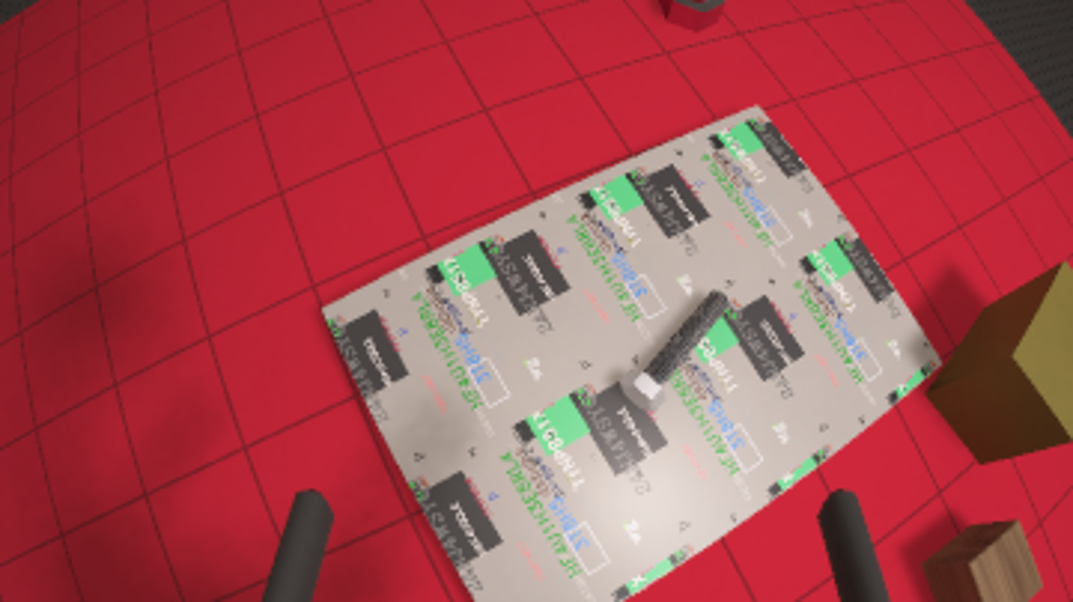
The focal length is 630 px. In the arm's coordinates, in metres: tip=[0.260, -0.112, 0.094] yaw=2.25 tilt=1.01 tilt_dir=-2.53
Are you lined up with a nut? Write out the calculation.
Nut: at (684, 10)
Where the gripper would land, going straight down: (537, 523)
Offset right in the picture ≈ 0.076 m
Offset up in the picture ≈ 0.266 m
Picture right, in the arm's axes = (cos(yaw), sin(yaw)) = (cos(2.25), sin(2.25)) = (-0.628, 0.778)
Picture up, in the arm's axes = (-sin(yaw), cos(yaw)) = (-0.778, -0.628)
Move = offset right * picture right + offset up * picture up = 0.076 * (-0.628, 0.778) + 0.266 * (-0.778, -0.628) = (-0.255, -0.108) m
New position = tip + move = (0.260, -0.112) + (-0.255, -0.108) = (0.005, -0.220) m
Distance to move = sqrt((-0.255)^2 + (-0.108)^2) = 0.277 m
Lined up (within 0.02 m)? 0.277 >= 0.02, so no
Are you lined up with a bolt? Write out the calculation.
Bolt: at (666, 365)
Where the gripper would land, going straight down: (537, 523)
Offset right in the picture ≈ 0.048 m
Offset up in the picture ≈ 0.059 m
Picture right, in the arm's axes = (cos(yaw), sin(yaw)) = (cos(2.25), sin(2.25)) = (-0.628, 0.778)
Picture up, in the arm's axes = (-sin(yaw), cos(yaw)) = (-0.778, -0.628)
Move = offset right * picture right + offset up * picture up = 0.048 * (-0.628, 0.778) + 0.059 * (-0.778, -0.628) = (-0.076, 0.000) m
New position = tip + move = (0.260, -0.112) + (-0.076, 0.000) = (0.184, -0.112) m
Distance to move = sqrt((-0.076)^2 + 0.000^2) = 0.076 m
Lined up (within 0.02 m)? 0.076 >= 0.02, so no
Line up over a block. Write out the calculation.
Block: at (982, 576)
Where the gripper would land, going straight down: (537, 523)
Offset right in the picture ≈ 0.183 m
Offset up in the picture ≈ -0.035 m
Picture right, in the arm's axes = (cos(yaw), sin(yaw)) = (cos(2.25), sin(2.25)) = (-0.628, 0.778)
Picture up, in the arm's axes = (-sin(yaw), cos(yaw)) = (-0.778, -0.628)
Move = offset right * picture right + offset up * picture up = 0.183 * (-0.628, 0.778) + (-0.035) * (-0.778, -0.628) = (-0.088, 0.164) m
New position = tip + move = (0.260, -0.112) + (-0.088, 0.164) = (0.172, 0.052) m
Distance to move = sqrt((-0.088)^2 + 0.164^2) = 0.186 m
Lined up to begin with (within 0.02 m)? 0.186 >= 0.02, so no
